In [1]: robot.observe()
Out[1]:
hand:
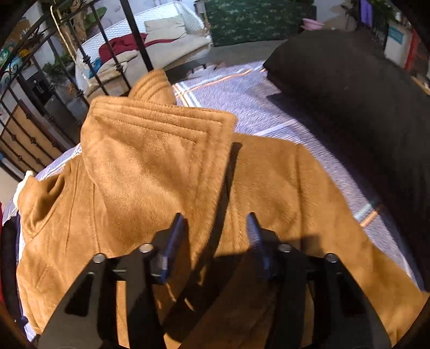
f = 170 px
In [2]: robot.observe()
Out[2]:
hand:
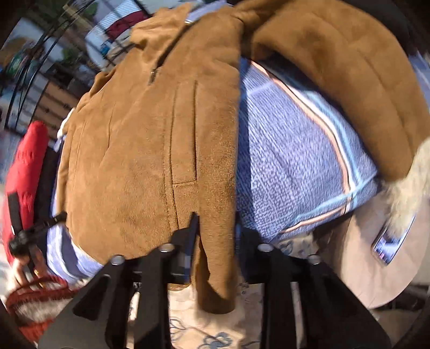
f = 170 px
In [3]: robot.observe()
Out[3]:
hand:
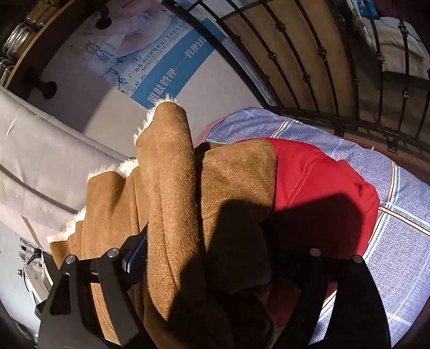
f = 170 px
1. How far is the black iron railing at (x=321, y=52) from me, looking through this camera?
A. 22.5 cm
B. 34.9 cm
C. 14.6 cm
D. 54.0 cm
B
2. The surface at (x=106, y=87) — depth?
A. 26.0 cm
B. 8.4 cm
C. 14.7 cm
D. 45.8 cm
D
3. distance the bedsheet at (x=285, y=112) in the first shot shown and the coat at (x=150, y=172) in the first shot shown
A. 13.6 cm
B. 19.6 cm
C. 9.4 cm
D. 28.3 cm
B
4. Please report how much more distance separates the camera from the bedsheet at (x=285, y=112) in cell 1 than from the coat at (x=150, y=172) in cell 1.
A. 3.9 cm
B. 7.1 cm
B
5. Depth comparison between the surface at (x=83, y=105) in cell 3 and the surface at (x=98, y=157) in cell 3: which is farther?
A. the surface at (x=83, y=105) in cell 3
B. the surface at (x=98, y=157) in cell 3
A
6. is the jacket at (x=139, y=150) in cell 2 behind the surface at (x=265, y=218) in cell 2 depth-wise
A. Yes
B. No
A
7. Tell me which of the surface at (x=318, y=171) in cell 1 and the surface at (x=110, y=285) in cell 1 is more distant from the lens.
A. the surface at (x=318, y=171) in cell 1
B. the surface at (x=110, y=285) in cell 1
A
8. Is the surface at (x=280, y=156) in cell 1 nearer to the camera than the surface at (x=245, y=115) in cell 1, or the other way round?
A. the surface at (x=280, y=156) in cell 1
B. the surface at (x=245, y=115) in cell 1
A
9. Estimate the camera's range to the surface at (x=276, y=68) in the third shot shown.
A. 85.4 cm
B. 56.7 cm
B
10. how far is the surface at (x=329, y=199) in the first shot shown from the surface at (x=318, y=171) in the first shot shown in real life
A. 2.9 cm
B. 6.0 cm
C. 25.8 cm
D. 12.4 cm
A
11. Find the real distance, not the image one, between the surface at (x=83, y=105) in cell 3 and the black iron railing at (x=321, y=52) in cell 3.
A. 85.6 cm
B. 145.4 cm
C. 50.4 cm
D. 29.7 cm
A
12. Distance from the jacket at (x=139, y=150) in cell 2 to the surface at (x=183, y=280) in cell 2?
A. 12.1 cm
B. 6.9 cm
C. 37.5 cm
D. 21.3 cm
A
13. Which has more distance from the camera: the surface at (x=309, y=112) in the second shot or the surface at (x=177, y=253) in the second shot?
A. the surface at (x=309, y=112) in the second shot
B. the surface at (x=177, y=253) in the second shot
A
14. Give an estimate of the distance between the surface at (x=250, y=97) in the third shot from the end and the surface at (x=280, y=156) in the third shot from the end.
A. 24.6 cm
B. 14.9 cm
B
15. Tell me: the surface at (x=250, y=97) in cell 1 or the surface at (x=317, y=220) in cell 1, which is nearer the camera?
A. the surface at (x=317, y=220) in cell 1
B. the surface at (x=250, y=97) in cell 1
A
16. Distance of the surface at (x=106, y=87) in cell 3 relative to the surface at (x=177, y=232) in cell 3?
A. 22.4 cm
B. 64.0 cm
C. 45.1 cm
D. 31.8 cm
B
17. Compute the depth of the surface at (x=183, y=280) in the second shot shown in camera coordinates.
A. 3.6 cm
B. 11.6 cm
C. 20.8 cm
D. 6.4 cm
D
